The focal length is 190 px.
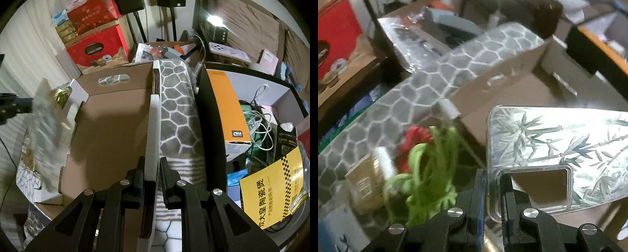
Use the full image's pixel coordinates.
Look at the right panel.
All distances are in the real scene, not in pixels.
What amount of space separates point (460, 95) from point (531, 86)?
11.9 cm

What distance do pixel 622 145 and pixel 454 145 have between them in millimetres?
151

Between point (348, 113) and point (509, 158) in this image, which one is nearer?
point (509, 158)

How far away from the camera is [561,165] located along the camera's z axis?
0.11 m

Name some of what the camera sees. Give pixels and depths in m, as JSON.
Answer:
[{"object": "small carton", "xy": [362, 185], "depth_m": 0.177}, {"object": "open cardboard box", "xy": [524, 83], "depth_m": 0.263}, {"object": "phone case", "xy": [566, 157], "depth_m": 0.111}]

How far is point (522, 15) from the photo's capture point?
0.45m

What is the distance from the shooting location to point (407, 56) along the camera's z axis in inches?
18.33

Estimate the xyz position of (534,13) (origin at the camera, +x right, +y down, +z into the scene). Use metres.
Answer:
(0.156, -0.302, 0.425)

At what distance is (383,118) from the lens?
0.794 ft

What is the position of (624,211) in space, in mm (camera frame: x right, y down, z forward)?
(204, 118, 179)

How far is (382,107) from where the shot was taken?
0.817ft

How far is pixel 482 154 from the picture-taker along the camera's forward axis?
219mm

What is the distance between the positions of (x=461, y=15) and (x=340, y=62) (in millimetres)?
420

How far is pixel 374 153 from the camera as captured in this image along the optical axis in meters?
0.18

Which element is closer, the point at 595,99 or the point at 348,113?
the point at 595,99

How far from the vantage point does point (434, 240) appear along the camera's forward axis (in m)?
0.06

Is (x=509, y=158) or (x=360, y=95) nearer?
(x=509, y=158)

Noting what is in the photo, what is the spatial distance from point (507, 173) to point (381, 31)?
602mm
